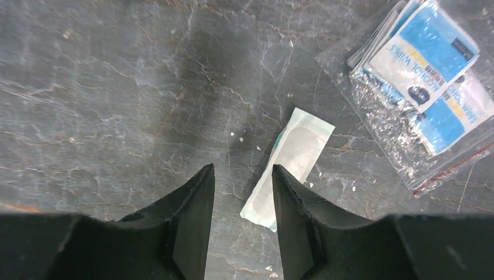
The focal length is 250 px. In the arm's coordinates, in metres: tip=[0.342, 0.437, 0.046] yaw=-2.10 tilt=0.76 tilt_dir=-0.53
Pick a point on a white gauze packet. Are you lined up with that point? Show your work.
White gauze packet: pixel (306, 133)
Going straight down, the gripper lands at: (243, 158)
Gap right in the picture ≈ 0.044 m
Gap up in the picture ≈ 0.019 m
Picture right, in the arm's axes = (cos(yaw), sin(yaw)) = (cos(-2.10), sin(-2.10)) = (-0.505, -0.863)
Picture up, in the arm's axes = (-sin(yaw), cos(yaw)) = (0.863, -0.505)
Move = gap right × picture right + gap up × picture up = 0.044 × (-0.505, -0.863) + 0.019 × (0.863, -0.505) = (-0.006, -0.048) m
Target = tip + move = (0.342, 0.437) + (-0.006, -0.048) = (0.336, 0.389) m
Length of the move = √((-0.006)² + (-0.048)²) = 0.048 m
Lined up (within 0.02 m)? 0.048 ≥ 0.02, so no
